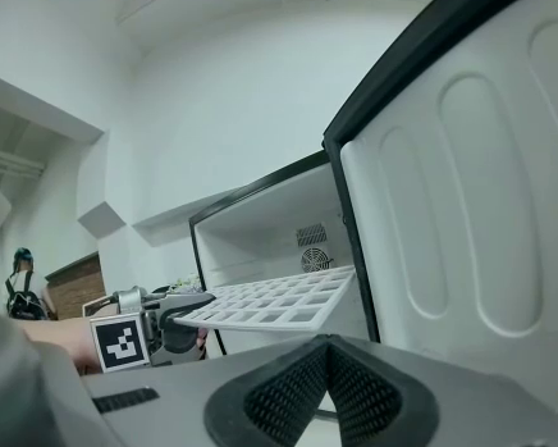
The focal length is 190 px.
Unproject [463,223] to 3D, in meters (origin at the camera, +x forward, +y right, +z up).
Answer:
(0.076, 0.100, 0.003)

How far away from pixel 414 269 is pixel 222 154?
1076 mm

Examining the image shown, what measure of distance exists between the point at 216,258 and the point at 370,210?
1.326 ft

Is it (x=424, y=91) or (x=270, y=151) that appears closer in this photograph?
(x=424, y=91)

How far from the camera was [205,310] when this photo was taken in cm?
24.9

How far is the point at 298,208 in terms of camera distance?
42.1 cm

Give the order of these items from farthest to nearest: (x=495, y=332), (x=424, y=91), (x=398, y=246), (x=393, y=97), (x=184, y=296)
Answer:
(x=184, y=296) > (x=398, y=246) > (x=393, y=97) > (x=424, y=91) > (x=495, y=332)

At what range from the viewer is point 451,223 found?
0.085 metres

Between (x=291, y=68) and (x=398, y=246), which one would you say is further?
(x=291, y=68)

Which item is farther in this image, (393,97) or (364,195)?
(364,195)

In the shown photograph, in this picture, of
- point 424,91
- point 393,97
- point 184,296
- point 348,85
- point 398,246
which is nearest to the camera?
point 424,91

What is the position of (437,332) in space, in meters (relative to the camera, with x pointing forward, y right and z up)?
(0.096, 0.112, -0.079)

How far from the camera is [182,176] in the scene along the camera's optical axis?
42.24 inches

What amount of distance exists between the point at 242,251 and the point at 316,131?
2.374 feet

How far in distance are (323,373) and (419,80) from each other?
0.182 meters

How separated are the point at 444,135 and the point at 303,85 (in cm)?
113.6

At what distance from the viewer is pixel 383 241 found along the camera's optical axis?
140 mm

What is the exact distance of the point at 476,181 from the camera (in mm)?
66

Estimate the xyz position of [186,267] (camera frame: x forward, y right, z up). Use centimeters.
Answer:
(113.8, -56.5, -24.9)

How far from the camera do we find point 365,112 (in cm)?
13.2

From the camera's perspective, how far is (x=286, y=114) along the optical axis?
0.968 meters

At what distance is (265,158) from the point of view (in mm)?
973

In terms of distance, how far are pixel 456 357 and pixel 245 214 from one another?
15.62 inches
